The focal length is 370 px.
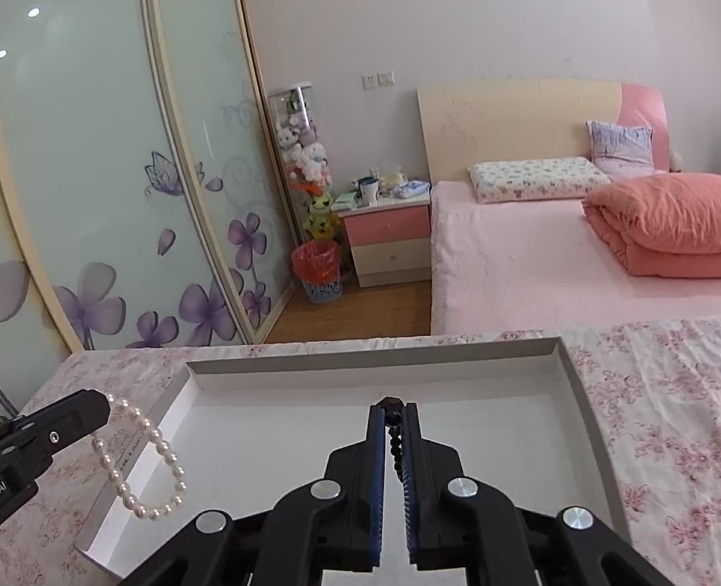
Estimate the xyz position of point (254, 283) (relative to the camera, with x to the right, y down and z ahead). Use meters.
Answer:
(-0.540, -0.053, 1.849)

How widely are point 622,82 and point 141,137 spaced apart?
7.997 ft

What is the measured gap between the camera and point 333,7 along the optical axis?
1670 millimetres

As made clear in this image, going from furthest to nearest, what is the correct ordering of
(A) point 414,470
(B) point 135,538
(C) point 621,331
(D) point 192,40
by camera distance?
(D) point 192,40 → (C) point 621,331 → (B) point 135,538 → (A) point 414,470

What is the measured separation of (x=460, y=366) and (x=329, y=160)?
6.765 ft

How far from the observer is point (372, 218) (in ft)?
6.174

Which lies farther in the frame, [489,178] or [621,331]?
[489,178]

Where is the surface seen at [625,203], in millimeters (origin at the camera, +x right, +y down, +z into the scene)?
(773, -285, 876)

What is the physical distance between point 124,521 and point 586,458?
0.328 m

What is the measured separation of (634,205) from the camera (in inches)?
32.26

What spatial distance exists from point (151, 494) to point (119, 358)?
28.9cm

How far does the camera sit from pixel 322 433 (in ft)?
0.847

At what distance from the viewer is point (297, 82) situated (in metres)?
1.931

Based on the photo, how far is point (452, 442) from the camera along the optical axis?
22.5 cm

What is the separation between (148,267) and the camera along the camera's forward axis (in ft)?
3.865

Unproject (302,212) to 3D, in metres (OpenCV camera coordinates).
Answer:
(-0.351, -0.487, 2.183)

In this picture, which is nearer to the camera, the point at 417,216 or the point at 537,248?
the point at 537,248

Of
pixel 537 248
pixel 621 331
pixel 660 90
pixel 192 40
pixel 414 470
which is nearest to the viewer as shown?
pixel 414 470

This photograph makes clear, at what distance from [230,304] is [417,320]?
0.869 m

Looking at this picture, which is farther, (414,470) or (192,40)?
(192,40)

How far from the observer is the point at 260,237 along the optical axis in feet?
6.342

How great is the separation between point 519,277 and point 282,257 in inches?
58.97

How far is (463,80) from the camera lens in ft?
5.784
